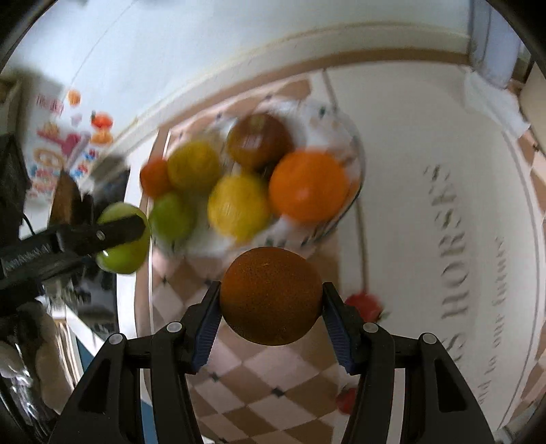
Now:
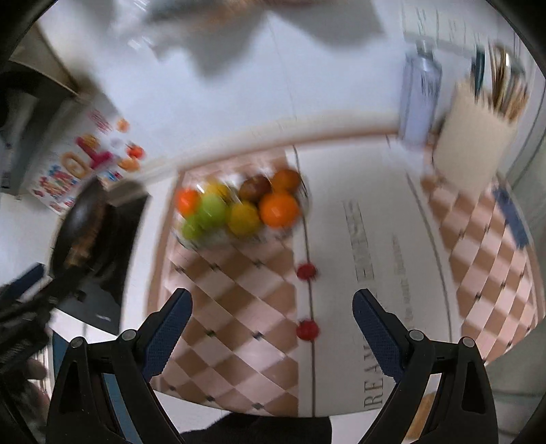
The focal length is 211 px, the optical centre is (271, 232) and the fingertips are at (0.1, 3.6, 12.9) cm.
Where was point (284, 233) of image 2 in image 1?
[319, 228]
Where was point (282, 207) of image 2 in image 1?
[311, 176]
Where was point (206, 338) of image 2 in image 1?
[208, 382]
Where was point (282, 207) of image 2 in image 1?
[310, 176]
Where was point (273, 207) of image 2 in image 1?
[293, 178]
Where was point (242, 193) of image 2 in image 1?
[236, 152]
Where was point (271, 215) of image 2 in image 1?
[292, 194]
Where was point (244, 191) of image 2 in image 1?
[238, 149]
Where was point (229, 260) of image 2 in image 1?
[229, 273]
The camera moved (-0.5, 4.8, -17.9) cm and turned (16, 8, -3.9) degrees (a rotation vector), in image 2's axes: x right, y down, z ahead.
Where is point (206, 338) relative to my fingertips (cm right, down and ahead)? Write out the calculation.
Same point in image 1: (208, 382)
Lens distortion: too large to triangulate
Estimated depth ~ 31.4 cm
Right of the camera ~ -11.1 cm
Down from the camera ~ 18.2 cm
Offset = (right, down, depth) - fingertips = (-11.1, 18.2, 31.4) - (0.1, 3.6, 12.9) = (-11.2, 14.6, 18.5) cm
Between the fingers? no
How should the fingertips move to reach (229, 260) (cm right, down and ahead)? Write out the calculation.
Same point in image 1: (229, 273)
Lens distortion: small
With the camera's turn undone = (229, 273) rotated by (-16, -8, 3.9) degrees = (186, 338)
Parallax in y = 338 - 260 = 78 px
Pixels from centre = 338 - 232 = 106 px
Depth = (focal length * move down - pixels from centre * move ahead) / parallax = (211 * 4.8 - 106 * (-17.9)) / 78 = (1012.8 - (-1897.4)) / 78 = 2910.2 / 78 = 37.3 cm
Right of the camera ~ -7.6 cm
Down from the camera ~ 5.1 cm
Offset = (right, down, depth) - fingertips = (-7.6, 5.1, 37.3) - (0.1, 3.6, 12.9) = (-7.7, 1.5, 24.4) cm
Between the fingers? no
